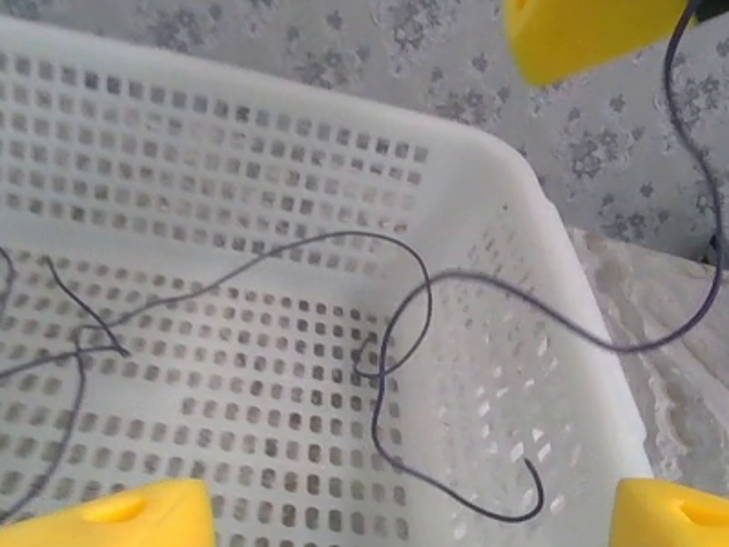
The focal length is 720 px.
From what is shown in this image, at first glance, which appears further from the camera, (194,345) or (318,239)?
(318,239)

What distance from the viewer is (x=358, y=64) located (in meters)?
0.556

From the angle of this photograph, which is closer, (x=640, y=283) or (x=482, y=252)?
(x=482, y=252)

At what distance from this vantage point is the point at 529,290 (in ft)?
0.987

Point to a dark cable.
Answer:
[425,290]

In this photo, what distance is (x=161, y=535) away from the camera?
7.9 cm

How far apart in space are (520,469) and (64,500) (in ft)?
0.558

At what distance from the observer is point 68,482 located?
0.916 ft

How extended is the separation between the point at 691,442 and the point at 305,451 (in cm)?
22.1

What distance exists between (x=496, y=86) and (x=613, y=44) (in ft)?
1.283

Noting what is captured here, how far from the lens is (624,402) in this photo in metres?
0.240

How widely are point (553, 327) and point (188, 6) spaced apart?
403 mm

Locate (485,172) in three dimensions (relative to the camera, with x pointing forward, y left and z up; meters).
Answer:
(0.366, -0.063, 0.052)

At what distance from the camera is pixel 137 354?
0.335m

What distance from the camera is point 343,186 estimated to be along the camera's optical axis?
38.1 centimetres

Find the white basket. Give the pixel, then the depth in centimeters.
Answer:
[174, 68], 34.9 centimeters

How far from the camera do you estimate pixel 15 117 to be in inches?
13.98

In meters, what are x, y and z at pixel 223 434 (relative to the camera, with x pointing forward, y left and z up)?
(0.314, 0.061, -0.069)

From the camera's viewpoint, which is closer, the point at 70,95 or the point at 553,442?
the point at 553,442
